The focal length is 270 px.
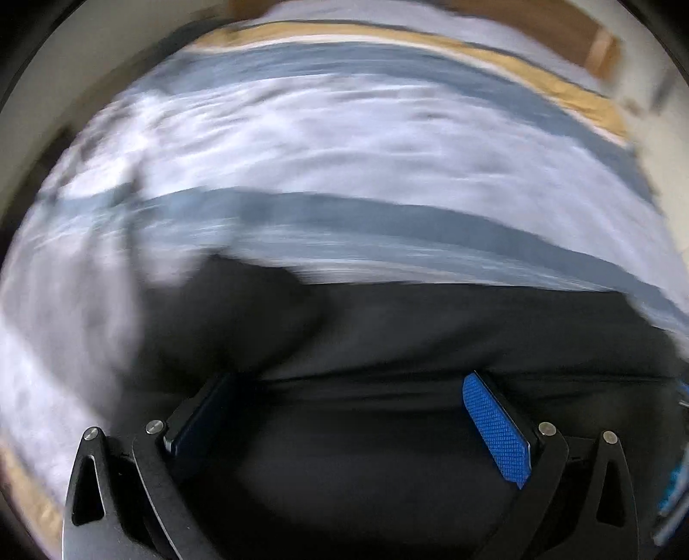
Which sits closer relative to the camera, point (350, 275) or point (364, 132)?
point (350, 275)

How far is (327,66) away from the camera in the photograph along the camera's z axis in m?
0.364

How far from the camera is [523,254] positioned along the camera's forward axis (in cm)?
21.0

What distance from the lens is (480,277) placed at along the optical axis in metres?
0.195

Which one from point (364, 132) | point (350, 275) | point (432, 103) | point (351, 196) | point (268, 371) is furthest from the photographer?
point (432, 103)

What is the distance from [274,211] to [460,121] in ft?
0.962

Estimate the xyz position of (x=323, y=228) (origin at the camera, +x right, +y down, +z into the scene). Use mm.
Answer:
(-22, -53, 211)

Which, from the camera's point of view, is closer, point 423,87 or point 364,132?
point 364,132

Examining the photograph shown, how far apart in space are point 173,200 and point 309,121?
0.611ft

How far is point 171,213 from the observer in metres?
0.219

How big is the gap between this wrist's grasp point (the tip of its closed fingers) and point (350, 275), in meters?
0.079

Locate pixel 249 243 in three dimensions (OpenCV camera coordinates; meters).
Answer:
(-0.083, -0.041, 0.205)

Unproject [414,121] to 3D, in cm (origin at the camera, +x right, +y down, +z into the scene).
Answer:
(8.5, -22.3, 28.5)

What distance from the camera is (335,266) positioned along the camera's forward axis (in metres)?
0.196

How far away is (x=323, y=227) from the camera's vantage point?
0.695 feet

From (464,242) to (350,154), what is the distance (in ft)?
0.479

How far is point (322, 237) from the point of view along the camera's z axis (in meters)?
0.208

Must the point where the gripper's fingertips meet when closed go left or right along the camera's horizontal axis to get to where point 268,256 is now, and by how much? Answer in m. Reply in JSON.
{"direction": "left", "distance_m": 0.064}

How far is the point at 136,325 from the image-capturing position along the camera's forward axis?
0.544ft

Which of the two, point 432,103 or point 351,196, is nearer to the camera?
point 351,196

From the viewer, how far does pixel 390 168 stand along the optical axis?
243 mm

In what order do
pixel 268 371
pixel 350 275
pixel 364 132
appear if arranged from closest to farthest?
pixel 268 371 → pixel 350 275 → pixel 364 132

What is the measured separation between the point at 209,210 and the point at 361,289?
16.6cm

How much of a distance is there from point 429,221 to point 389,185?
54mm

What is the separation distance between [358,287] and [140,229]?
23.8 centimetres

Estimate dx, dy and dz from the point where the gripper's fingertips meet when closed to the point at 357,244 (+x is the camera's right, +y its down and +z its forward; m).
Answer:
(0.006, -0.073, 0.074)
